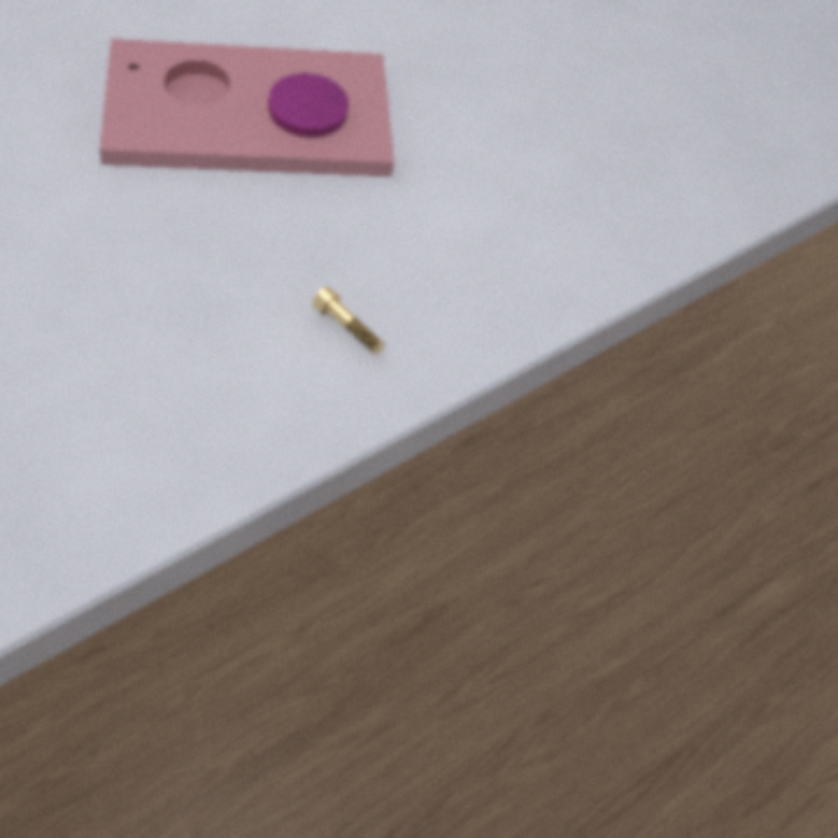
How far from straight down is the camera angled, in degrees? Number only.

33

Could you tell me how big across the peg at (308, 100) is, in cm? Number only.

4

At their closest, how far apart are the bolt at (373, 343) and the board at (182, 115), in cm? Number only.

8

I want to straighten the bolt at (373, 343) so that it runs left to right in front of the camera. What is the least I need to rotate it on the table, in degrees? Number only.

44

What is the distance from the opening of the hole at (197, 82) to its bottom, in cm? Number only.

1

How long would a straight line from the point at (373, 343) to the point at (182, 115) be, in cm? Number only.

17

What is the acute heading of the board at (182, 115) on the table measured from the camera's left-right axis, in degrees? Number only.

5

